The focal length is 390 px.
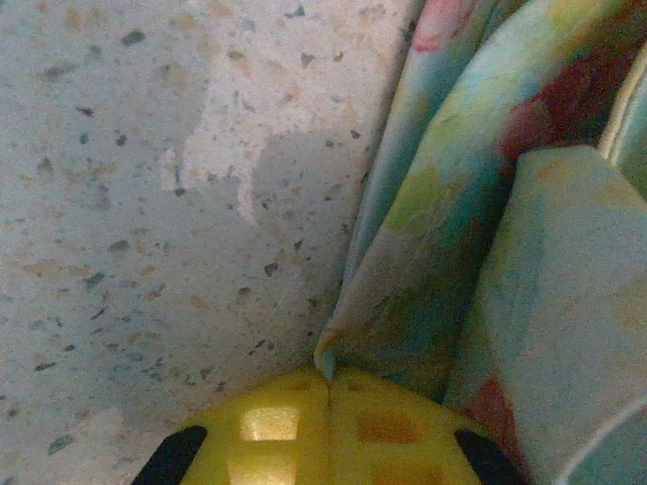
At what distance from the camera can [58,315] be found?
0.205 ft

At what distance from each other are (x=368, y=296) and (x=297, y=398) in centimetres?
2.6

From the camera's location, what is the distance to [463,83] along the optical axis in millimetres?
76

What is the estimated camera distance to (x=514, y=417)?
0.062 m

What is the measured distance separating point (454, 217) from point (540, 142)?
0.086 ft

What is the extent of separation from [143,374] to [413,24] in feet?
0.271

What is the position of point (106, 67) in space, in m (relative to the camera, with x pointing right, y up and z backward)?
(-0.030, 0.024, -0.054)

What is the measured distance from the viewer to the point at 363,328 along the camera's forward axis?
0.088 metres

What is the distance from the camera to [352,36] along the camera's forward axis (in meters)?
0.068

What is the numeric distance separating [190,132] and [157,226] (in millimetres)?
16

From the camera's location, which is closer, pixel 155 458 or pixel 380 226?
pixel 155 458

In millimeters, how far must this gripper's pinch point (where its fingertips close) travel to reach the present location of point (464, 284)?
40

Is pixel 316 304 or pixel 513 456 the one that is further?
pixel 316 304

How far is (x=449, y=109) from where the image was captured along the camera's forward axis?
0.077 metres

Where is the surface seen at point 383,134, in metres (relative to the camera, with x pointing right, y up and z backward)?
(0.012, 0.021, -0.077)

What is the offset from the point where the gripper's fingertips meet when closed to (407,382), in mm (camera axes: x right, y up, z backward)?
(20, 0, -4)

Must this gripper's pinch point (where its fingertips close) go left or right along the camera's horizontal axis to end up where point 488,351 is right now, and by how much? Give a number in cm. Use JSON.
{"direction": "right", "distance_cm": 3.1}

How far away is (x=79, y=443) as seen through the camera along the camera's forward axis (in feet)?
0.236

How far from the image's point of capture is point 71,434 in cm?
7.1

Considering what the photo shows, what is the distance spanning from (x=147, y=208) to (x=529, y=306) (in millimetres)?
65

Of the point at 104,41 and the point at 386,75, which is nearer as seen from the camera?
the point at 104,41

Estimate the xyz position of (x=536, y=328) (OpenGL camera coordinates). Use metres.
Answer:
(0.034, -0.014, -0.062)

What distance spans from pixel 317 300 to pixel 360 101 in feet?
0.136

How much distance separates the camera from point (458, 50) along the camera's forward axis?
76 mm
